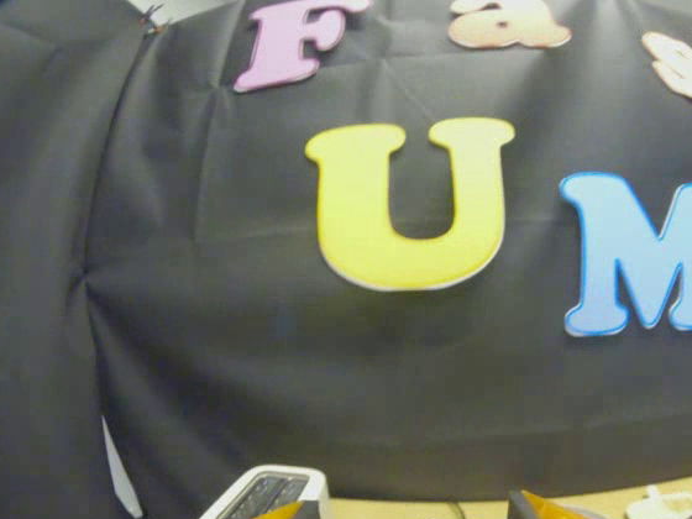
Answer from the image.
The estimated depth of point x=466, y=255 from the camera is 24.7 inches.
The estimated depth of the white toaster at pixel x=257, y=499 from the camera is 16.8 inches.
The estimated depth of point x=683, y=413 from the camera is 19.8 inches.
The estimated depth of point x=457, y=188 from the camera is 25.6 inches.
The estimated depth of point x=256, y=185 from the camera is 29.1 inches.
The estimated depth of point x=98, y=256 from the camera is 31.7 inches.
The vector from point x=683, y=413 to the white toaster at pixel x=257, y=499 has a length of 31.2 inches.
